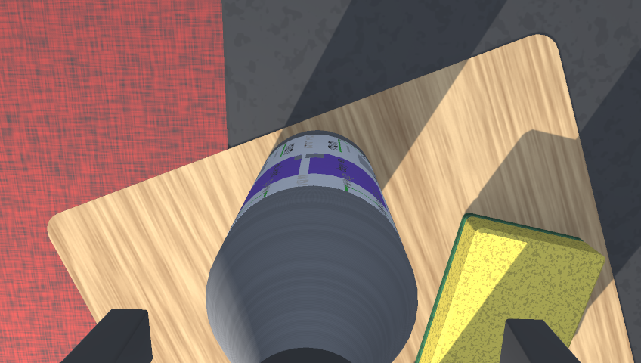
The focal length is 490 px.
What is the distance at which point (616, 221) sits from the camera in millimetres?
287

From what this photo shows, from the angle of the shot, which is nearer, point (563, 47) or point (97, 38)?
point (563, 47)

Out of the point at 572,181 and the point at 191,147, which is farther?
the point at 191,147

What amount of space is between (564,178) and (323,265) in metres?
0.207

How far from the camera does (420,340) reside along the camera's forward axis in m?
0.308

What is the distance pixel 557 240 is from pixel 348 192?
16.5 cm

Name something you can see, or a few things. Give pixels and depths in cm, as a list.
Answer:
- bottle [313,262]: 12.9 cm
- sponge [506,286]: 26.7 cm

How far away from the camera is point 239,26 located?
0.260 meters

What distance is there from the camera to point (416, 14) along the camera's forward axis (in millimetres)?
258

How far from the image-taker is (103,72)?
930 millimetres

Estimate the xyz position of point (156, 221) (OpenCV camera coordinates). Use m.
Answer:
(-0.097, 0.024, 0.289)

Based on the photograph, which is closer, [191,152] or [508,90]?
[508,90]

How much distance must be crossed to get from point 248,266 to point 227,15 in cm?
16.9

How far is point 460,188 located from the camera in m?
0.282

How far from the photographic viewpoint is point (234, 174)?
281 mm

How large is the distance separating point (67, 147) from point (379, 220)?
97.0cm

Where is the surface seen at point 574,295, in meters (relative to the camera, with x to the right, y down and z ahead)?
(0.139, 0.062, 0.268)

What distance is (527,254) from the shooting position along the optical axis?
26.2cm
